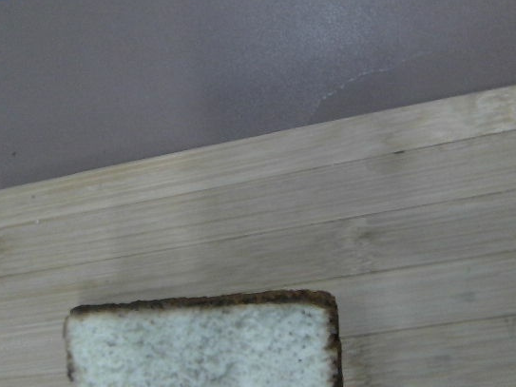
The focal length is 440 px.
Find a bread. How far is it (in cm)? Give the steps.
Location: (177, 365)
Edge pixels: (68, 361), (340, 361)
Size in the image = 340 − 68 = 272 px
True size ≈ 10.9 cm
Depth = focal length × true size ÷ size in the image = 440 × 10.9 ÷ 272 = 17.6 cm
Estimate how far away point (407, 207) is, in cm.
17.5
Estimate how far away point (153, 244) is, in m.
0.194
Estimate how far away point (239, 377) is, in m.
0.167
